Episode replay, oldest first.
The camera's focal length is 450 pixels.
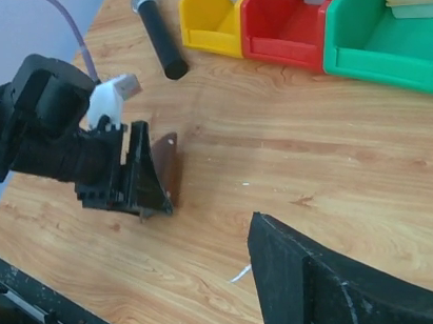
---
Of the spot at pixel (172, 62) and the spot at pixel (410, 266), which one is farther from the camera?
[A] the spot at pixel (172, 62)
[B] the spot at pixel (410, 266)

[A]

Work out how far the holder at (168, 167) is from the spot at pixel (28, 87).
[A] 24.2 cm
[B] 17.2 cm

[A]

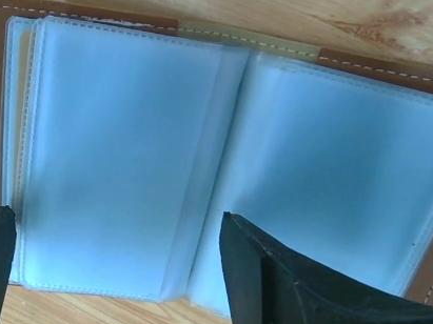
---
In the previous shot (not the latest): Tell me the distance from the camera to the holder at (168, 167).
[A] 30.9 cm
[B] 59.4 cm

[B]

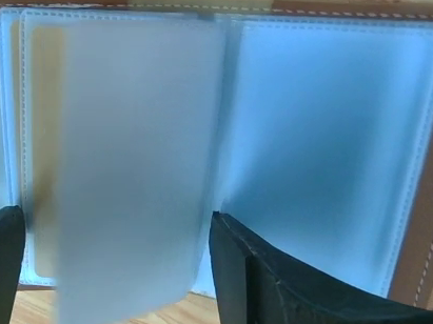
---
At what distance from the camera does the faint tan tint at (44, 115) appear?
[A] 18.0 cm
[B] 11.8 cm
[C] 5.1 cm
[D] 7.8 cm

[B]

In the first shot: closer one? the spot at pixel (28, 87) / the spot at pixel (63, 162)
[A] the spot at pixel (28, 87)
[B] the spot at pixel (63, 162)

[A]

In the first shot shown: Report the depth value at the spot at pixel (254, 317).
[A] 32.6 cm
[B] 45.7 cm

[B]

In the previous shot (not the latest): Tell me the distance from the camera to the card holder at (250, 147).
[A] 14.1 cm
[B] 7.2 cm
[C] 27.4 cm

[A]

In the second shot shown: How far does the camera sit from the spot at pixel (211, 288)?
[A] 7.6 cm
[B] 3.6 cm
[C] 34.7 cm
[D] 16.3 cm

[D]

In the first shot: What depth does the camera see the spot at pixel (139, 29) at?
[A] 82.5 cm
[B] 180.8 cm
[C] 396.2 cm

[A]

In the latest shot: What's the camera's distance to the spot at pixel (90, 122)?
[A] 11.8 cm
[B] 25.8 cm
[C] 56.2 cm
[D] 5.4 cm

[A]

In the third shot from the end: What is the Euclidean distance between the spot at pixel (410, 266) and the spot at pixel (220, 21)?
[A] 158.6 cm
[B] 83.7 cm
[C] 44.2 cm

[C]

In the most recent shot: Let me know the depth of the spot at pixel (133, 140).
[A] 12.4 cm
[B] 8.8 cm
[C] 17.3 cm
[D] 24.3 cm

[A]

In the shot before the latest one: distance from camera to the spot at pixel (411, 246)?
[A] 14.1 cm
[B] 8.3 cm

[A]

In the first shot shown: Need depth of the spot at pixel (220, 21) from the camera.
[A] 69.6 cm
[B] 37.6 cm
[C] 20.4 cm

[A]

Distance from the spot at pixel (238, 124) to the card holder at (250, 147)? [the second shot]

0.8 cm

